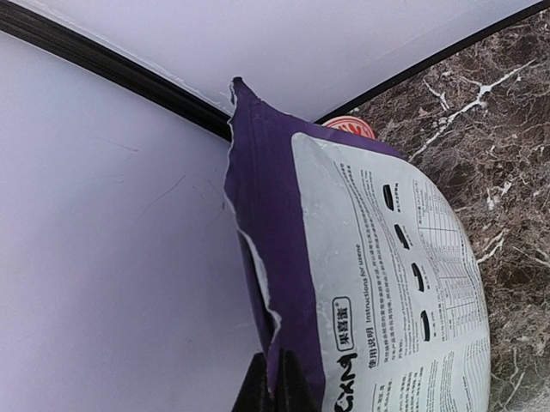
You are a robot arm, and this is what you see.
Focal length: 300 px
Given the surface at <355, 246> and the surface at <501, 136>, the farther one from the lens is the surface at <501, 136>.
In terms of distance to the camera, between the surface at <292, 364> and the surface at <293, 263> the larger belongs to the surface at <293, 263>.
From the look of it, the surface at <271, 46> is 15.0 inches from the camera.
Measured from the camera, the surface at <123, 287> is 10.9 inches away.
In camera coordinates, the surface at <58, 48> has a depth of 11.0 inches.
Straight-line distance, the surface at <58, 48> to the surface at <293, 263>: 15.9 inches.
The estimated distance from the surface at <292, 364> to the surface at <355, 246> is 2.7 inches.
